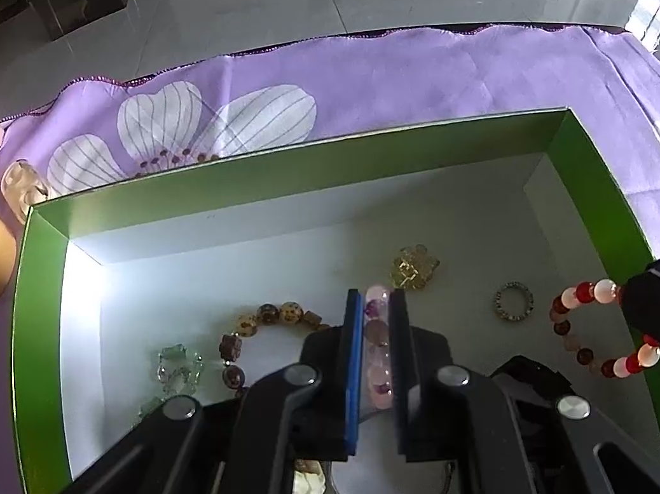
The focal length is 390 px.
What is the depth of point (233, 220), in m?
0.187
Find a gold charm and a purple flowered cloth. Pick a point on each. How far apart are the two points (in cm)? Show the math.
Gold charm: pixel (410, 269), depth ≈ 19.6 cm
Purple flowered cloth: pixel (103, 131), depth ≈ 25.2 cm
Offset across the image ≈ 24.9 cm
Depth offset = 25.2 - 19.6 = 5.6 cm
Total distance = √(offset across the image² + depth offset²) = √(24.9² + 5.6²) = 25.5 cm
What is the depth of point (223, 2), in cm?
112.0
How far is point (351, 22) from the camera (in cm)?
105.5
